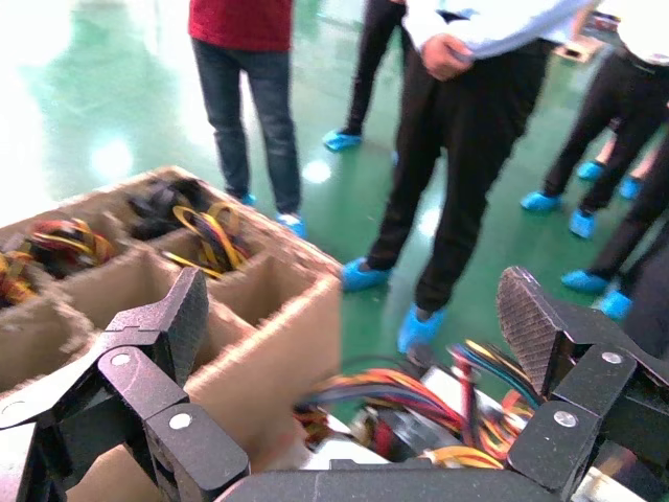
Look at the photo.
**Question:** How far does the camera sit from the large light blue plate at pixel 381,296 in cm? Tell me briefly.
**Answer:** I don't see a large light blue plate.

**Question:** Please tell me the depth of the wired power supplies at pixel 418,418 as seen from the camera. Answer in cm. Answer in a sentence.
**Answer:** From the lens, the wired power supplies at pixel 418,418 are about 34cm away.

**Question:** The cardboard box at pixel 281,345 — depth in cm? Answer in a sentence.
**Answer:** The distance between the camera and the cardboard box at pixel 281,345 comes out to 38cm.

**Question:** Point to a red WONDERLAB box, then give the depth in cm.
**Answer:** I don't see a red WONDERLAB box.

